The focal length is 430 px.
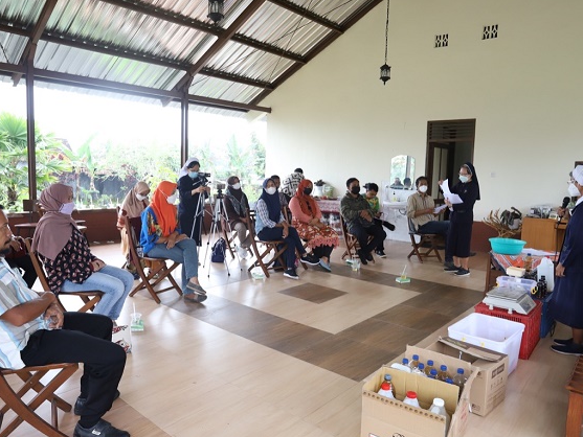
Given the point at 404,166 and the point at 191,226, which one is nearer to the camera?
the point at 191,226

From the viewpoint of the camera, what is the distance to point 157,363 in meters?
2.91

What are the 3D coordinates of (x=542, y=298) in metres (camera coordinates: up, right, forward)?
(-0.68, 2.13, 3.78)

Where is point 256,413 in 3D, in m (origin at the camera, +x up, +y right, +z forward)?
(-1.07, -0.19, 2.37)

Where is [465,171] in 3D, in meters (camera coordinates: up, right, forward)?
(0.59, 2.20, 5.59)

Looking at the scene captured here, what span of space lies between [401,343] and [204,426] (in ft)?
5.82

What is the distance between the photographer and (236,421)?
229cm

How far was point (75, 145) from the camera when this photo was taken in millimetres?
7937

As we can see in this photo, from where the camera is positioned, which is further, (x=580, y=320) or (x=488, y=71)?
(x=488, y=71)

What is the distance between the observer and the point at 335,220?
28.9 feet

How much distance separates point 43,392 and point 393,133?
7.72 meters

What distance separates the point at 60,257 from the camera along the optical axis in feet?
9.59

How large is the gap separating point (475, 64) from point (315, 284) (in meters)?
5.12

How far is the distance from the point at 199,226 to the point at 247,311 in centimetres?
197

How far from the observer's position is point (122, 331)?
2967mm

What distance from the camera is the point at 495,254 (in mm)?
4778

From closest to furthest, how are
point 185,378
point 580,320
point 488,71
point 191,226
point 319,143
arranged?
point 185,378, point 580,320, point 191,226, point 488,71, point 319,143

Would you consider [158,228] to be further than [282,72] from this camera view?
No

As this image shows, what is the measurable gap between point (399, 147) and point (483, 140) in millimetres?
1498

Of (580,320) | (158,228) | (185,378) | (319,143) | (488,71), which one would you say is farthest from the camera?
(319,143)

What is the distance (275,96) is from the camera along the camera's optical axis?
10145 mm

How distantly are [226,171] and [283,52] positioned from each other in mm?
3496

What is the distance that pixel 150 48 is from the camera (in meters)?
7.15
